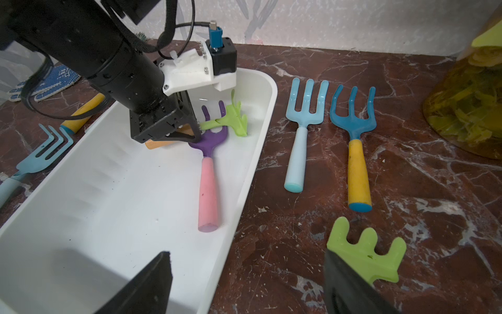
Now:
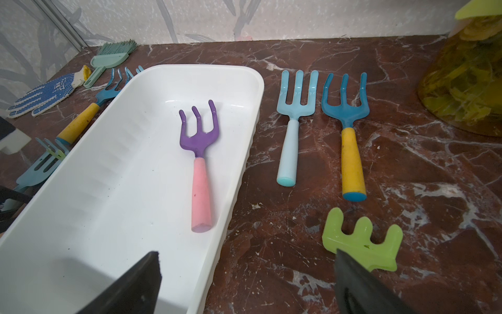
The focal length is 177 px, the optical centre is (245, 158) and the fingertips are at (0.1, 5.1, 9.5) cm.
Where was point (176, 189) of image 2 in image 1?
[183, 187]
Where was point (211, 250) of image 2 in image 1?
[221, 253]
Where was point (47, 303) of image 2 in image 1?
[48, 294]
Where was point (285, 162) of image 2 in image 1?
[293, 168]
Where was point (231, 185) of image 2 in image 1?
[240, 188]
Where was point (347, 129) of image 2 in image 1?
[355, 140]
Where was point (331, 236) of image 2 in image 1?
[336, 244]
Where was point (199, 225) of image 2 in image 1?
[206, 224]
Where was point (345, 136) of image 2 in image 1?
[352, 147]
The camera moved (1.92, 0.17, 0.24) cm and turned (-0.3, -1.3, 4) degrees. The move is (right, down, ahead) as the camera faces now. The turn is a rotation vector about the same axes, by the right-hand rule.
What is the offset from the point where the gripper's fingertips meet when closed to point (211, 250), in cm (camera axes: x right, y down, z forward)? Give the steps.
Same point in image 1: (221, 253)
Lens distortion: small
Corrected for the turn = (221, 253) rotated by (0.3, 1.3, -4) degrees = (232, 253)
Disparity in x = 232 - 211 = 21 px
Pixels from centre = 232 - 245 = -13 px
Depth = (focal length · move right - pixels from centre · move ahead) / disparity = (177 · 1.92 - (-13) · 0.24) / 21 = (339.84 - (-3.12)) / 21 = 342.96 / 21 = 16.3 cm
Right of the camera ≈ -3.2 cm
Down from the camera ≈ 8.0 cm
Offset = (right, down, depth) - fingertips = (-3.2, 8.0, 16.3) - (0.1, 5.1, 9.5) = (-3.3, 2.9, 6.8) cm
Would closing now pinch that exact spot? no
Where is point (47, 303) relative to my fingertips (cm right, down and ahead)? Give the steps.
Same point in image 1: (48, 294)
Lens distortion: small
Corrected for the turn = (48, 294) rotated by (0.3, 1.3, -4) degrees = (67, 302)
Disparity in x = 67 - 47 = 20 px
Pixels from centre = 67 - 245 = -178 px
Depth = (focal length · move right - pixels from centre · move ahead) / disparity = (177 · 1.92 - (-178) · 0.24) / 20 = (339.84 - (-42.72)) / 20 = 382.56 / 20 = 19.1 cm
Right of the camera ≈ -21.5 cm
Down from the camera ≈ 14.8 cm
Offset = (right, down, depth) - fingertips = (-21.5, 14.8, 19.1) - (0.1, 5.1, 9.5) = (-21.6, 9.7, 9.6) cm
Would closing now pinch that exact spot? no
